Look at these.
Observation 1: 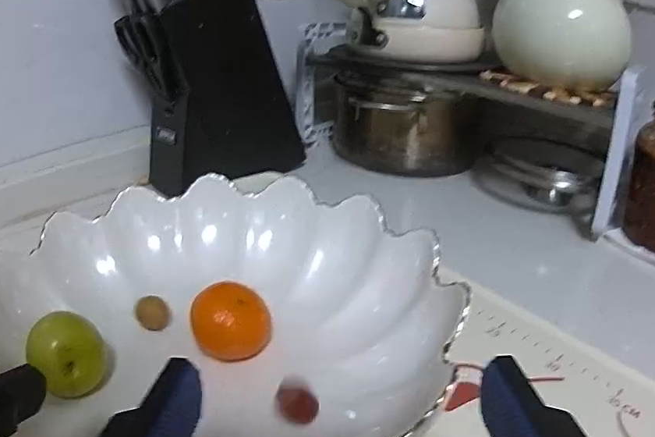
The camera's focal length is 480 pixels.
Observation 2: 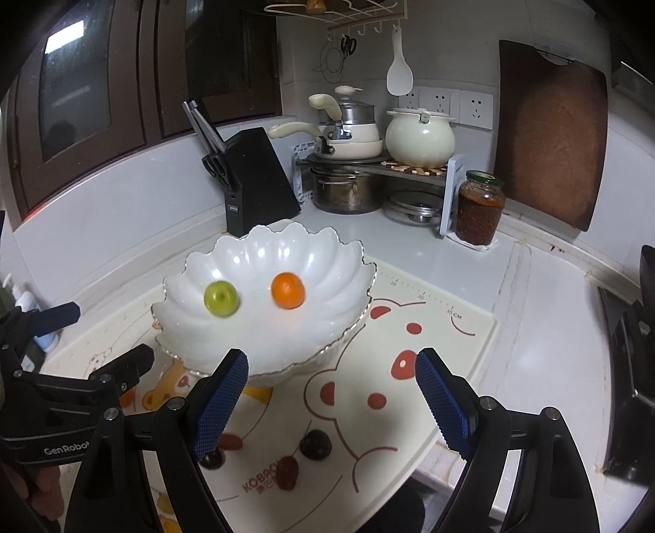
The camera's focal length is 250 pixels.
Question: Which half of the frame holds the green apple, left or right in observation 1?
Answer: left

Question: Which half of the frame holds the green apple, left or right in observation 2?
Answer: left

